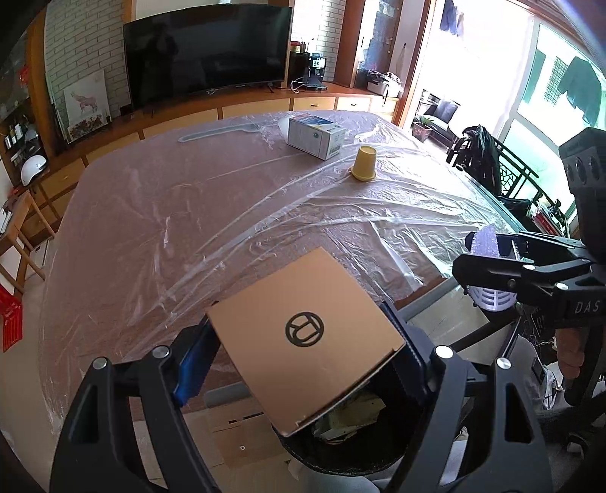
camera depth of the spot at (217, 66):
124.3 cm
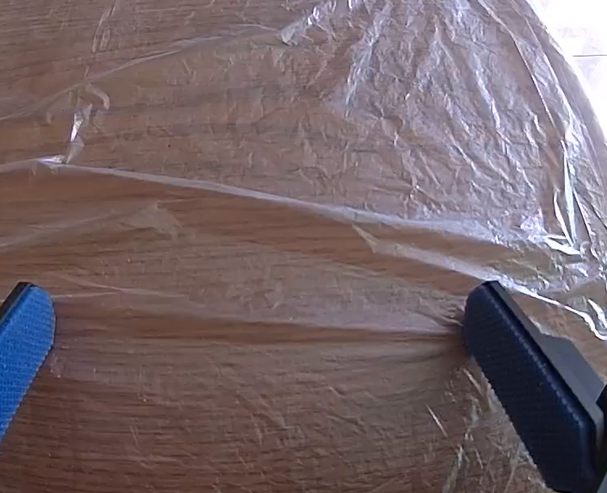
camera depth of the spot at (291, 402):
11.0 cm
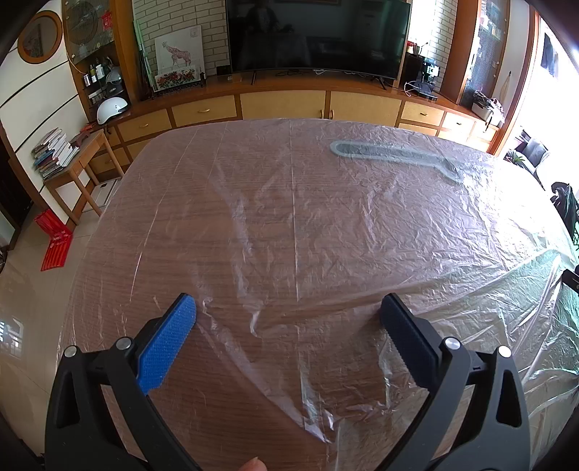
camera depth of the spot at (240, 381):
8.7 cm
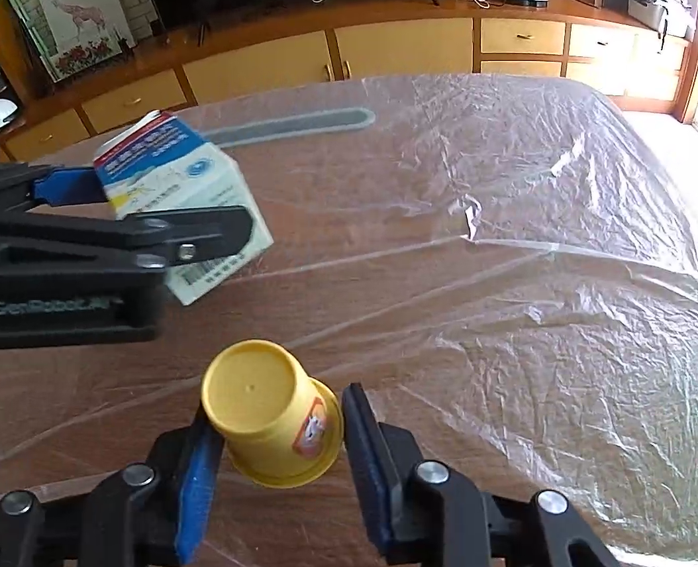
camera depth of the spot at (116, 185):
14.0 cm
